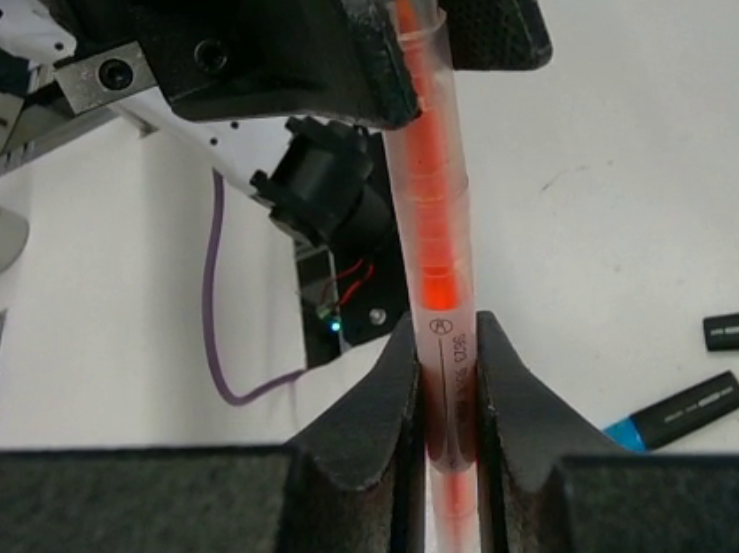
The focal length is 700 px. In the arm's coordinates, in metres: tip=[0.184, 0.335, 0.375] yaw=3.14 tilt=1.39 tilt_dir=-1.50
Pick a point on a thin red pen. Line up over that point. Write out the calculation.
Thin red pen: at (434, 228)
Going straight down, the gripper lands at: (683, 498)
Offset right in the picture ≈ 0.018 m (as if seen from straight overhead; perspective puts the point's pixel left of the landing spot)
Offset up in the picture ≈ -0.009 m (as if seen from straight overhead; perspective puts the point's pixel above the landing spot)
Picture right, in the arm's axes = (cos(yaw), sin(yaw)) = (cos(3.14), sin(3.14)) = (-1.000, 0.002)
Picture up, in the arm's axes = (-sin(yaw), cos(yaw)) = (-0.002, -1.000)
Move = offset right × picture right + offset up × picture up = 0.018 × (-1.000, 0.002) + (-0.009) × (-0.002, -1.000) = (-0.018, 0.009) m
Goal = tip + move = (0.184, 0.335) + (-0.018, 0.009) = (0.166, 0.344) m
Length of the move = √((-0.018)² + 0.009²) = 0.02012 m
Lined up to begin with (within 0.02 m)? 0.02012 ≥ 0.02, so no
